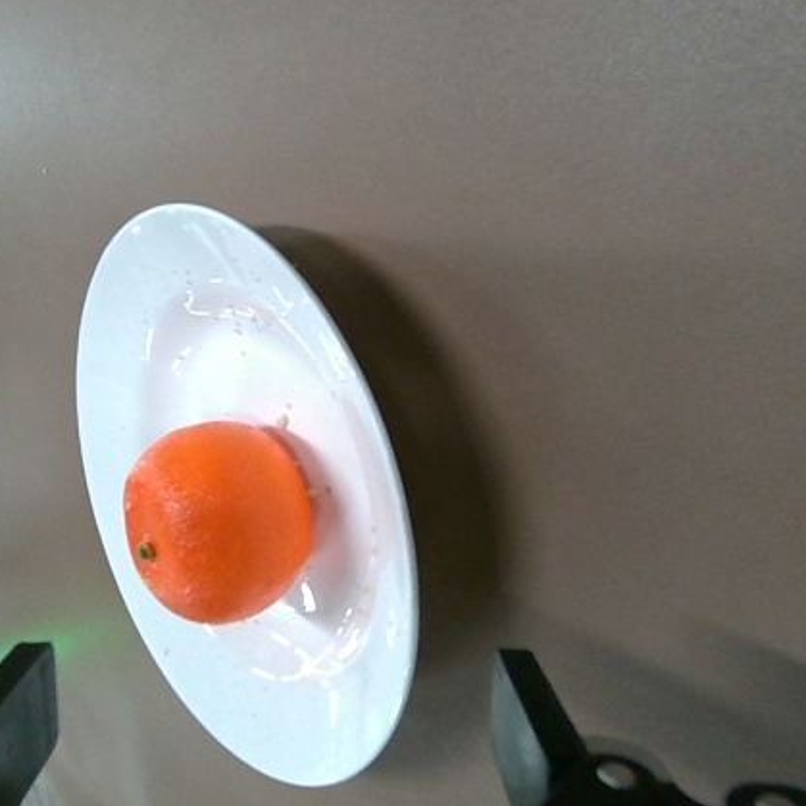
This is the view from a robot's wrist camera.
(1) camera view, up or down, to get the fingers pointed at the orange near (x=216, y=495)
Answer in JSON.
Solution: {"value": "up"}
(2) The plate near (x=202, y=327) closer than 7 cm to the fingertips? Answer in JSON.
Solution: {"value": false}
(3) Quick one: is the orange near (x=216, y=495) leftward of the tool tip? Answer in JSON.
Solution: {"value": true}
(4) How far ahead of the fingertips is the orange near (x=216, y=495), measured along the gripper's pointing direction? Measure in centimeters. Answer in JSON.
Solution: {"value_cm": 9.1}
